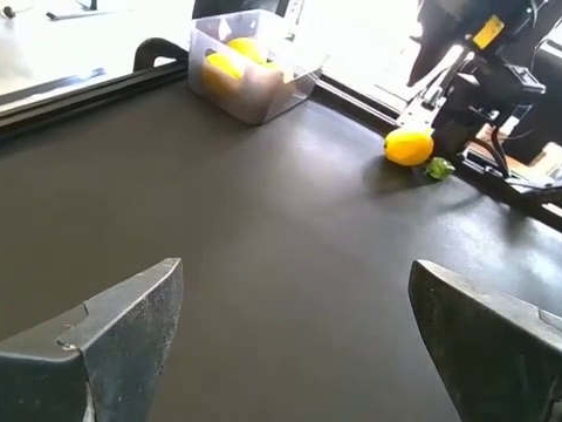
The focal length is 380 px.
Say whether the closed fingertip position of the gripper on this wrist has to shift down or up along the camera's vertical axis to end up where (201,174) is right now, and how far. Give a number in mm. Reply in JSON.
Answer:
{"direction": "up", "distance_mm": 58}

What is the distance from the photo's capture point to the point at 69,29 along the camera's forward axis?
2.406 m

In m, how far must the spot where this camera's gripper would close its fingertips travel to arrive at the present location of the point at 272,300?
0.204

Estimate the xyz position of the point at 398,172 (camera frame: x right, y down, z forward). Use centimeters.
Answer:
(16.0, -5.2, 52.7)

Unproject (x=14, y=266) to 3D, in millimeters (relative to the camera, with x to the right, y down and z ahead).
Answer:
(-187, 39, 253)

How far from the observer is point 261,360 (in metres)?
0.266

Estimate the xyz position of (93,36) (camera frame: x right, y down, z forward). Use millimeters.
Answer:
(-1241, -1147, 2429)

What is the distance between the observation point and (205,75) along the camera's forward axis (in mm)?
479

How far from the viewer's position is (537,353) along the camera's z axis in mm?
65

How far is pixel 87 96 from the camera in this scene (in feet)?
1.298

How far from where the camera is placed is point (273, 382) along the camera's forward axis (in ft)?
0.846

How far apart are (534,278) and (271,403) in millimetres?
364

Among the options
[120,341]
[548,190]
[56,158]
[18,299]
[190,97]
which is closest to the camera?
[120,341]

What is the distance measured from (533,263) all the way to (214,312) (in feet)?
1.327

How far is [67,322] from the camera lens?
2.63 inches

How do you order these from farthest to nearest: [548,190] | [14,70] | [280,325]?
[14,70] → [548,190] → [280,325]

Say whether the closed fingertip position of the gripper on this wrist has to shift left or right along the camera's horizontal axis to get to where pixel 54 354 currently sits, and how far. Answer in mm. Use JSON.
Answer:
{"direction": "left", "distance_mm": 39}

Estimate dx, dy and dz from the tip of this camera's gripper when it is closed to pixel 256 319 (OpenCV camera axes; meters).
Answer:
(-0.023, 0.063, 0.180)

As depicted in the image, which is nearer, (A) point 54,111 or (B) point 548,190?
(A) point 54,111

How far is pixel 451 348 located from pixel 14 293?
26.6cm

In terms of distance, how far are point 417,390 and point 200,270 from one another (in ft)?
0.626

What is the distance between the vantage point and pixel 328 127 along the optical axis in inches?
22.05

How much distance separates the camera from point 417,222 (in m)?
0.455

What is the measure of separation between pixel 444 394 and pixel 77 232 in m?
0.312

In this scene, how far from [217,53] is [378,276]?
1.051ft

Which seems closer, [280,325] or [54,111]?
[280,325]

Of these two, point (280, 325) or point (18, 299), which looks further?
point (280, 325)
